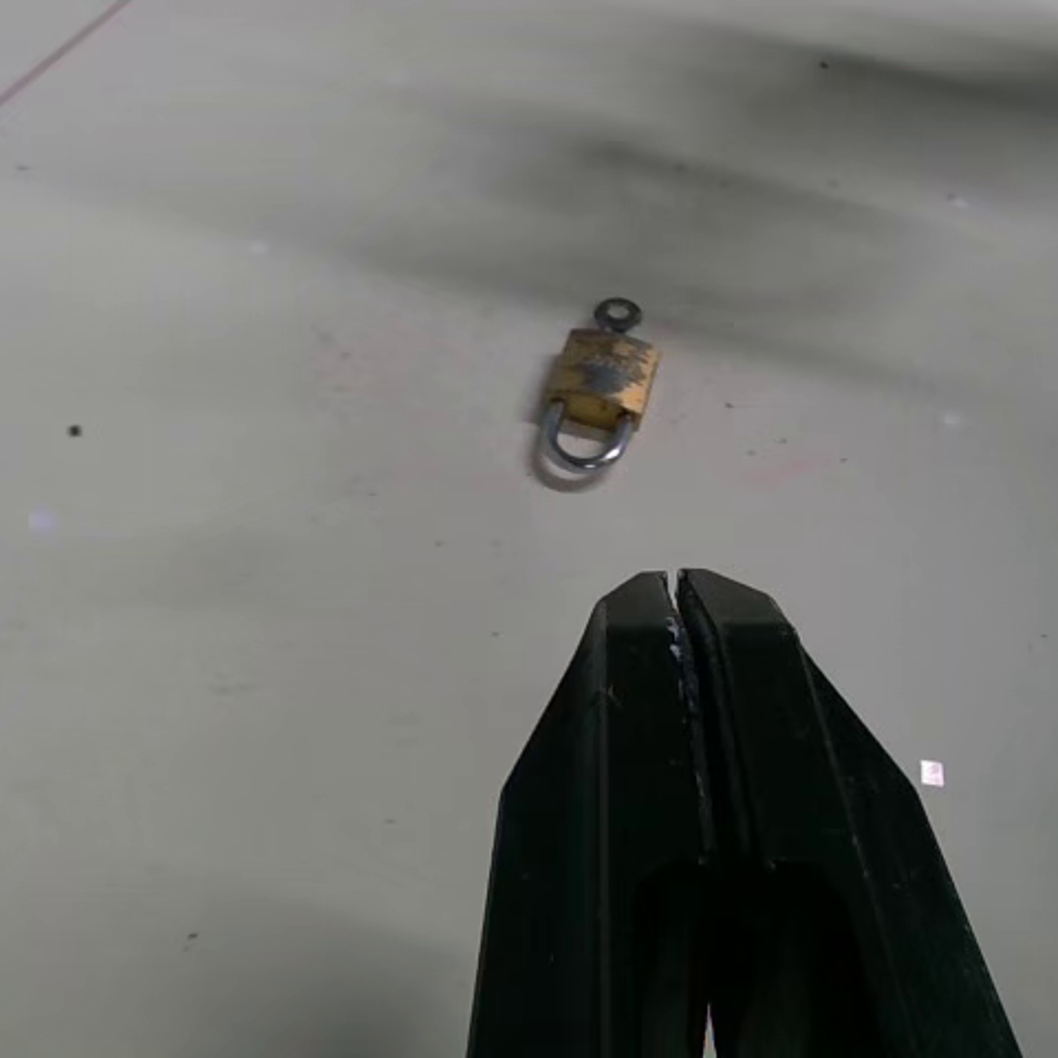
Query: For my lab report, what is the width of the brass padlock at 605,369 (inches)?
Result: Approx. 0.9 in
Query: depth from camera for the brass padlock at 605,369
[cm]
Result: Approx. 20.3 cm
